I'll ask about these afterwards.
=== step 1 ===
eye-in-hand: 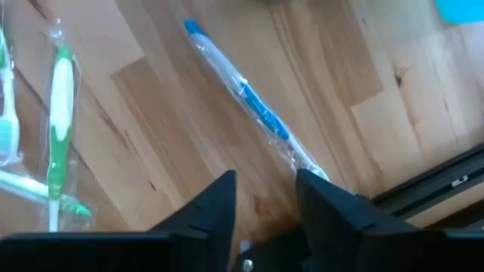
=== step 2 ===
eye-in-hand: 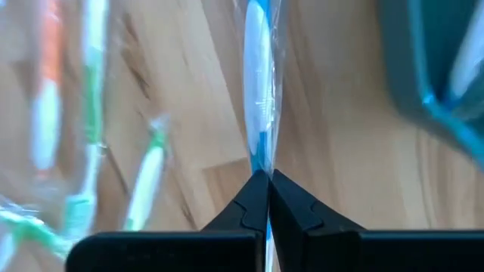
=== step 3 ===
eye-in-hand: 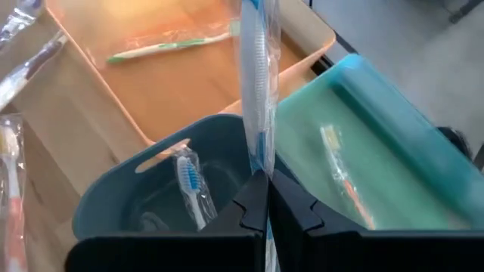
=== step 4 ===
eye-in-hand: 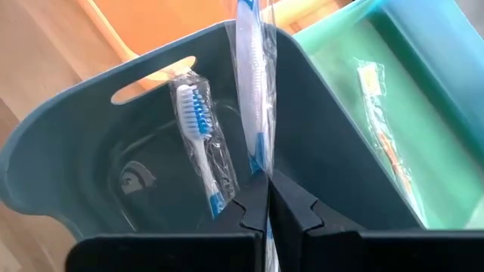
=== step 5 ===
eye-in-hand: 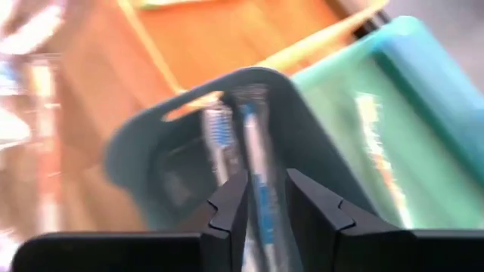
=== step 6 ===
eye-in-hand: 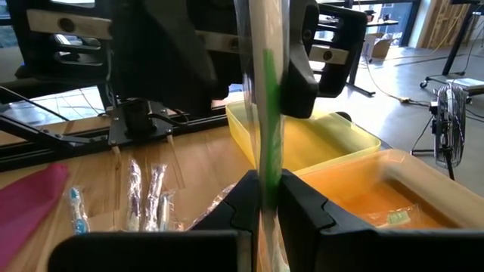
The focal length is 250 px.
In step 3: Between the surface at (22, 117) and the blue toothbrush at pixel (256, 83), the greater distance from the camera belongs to the surface at (22, 117).
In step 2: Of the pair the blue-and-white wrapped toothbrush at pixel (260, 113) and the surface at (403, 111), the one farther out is the surface at (403, 111).
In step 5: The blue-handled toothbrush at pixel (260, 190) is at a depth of 20 cm.
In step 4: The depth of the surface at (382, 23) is 26 cm.
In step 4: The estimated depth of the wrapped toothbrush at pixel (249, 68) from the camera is 10 cm.
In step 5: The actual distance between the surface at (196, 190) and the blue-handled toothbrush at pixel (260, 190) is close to 6 cm.
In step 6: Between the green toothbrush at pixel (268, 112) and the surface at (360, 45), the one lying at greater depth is the surface at (360, 45).
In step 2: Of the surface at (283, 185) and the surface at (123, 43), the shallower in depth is the surface at (283, 185).
